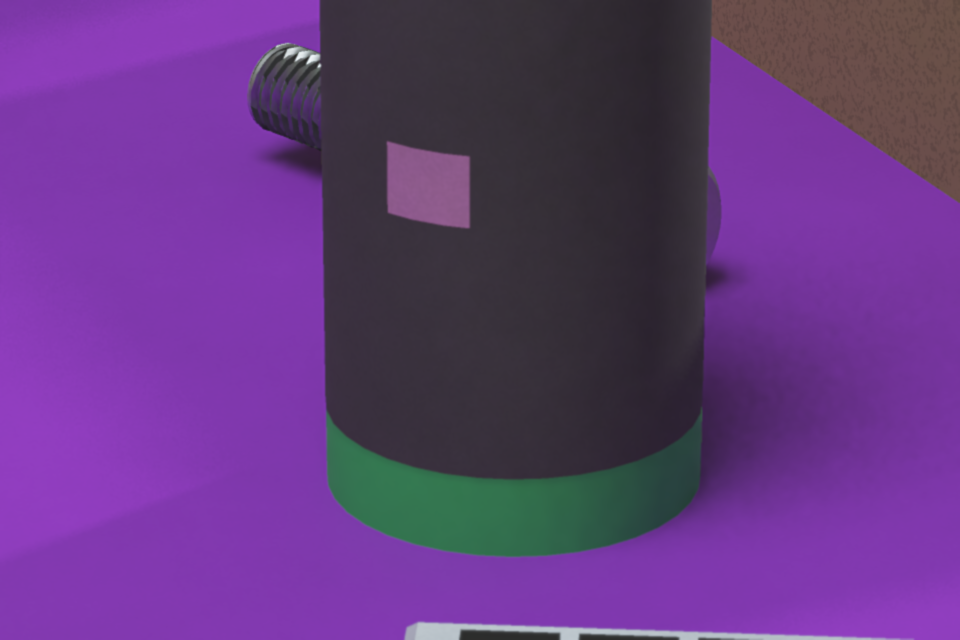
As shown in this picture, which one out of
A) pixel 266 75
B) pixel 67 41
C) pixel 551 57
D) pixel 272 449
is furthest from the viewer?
pixel 67 41

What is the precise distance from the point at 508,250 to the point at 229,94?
0.24 m

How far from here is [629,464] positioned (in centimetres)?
75.3

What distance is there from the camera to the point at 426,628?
0.70 metres

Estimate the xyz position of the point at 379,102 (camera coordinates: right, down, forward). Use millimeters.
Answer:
(-17, -37, 728)

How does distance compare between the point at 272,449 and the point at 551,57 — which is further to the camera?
the point at 272,449

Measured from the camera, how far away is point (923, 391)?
81.6cm

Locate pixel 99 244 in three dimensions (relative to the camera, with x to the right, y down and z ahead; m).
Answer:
(-0.078, -0.015, 0.882)

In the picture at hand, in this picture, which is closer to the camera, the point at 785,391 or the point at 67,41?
the point at 785,391

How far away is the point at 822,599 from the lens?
2.421 ft

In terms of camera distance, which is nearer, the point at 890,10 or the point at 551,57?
the point at 551,57

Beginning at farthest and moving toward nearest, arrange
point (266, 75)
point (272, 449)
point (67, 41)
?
point (67, 41) > point (266, 75) > point (272, 449)

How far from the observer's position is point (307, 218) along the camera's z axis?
2.937 ft

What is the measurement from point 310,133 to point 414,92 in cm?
18.5

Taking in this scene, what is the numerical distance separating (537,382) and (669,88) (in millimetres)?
55

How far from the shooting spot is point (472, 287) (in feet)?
2.40

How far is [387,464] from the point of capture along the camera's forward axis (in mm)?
754

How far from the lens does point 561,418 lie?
2.437 ft

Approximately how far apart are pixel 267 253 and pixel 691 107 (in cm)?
16.2

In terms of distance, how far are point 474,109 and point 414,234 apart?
0.03 m

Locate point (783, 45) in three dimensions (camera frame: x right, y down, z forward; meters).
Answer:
(0.068, -0.061, 0.965)

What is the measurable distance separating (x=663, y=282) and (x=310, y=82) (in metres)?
0.18

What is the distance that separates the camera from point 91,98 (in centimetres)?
96.0
